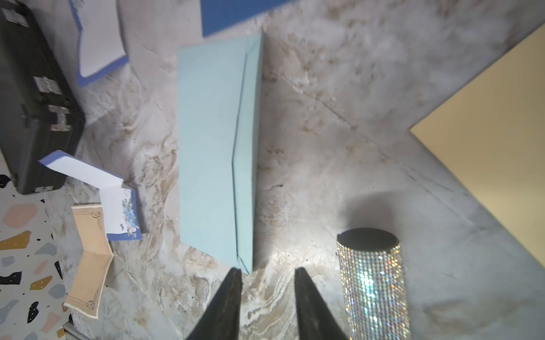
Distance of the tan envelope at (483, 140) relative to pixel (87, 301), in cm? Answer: 56.2 cm
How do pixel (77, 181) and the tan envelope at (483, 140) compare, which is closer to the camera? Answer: The tan envelope at (483, 140)
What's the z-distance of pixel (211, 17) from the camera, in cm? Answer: 18.9 cm
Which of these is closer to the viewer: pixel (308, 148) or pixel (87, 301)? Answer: Pixel (308, 148)
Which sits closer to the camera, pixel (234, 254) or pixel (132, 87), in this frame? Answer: Pixel (234, 254)
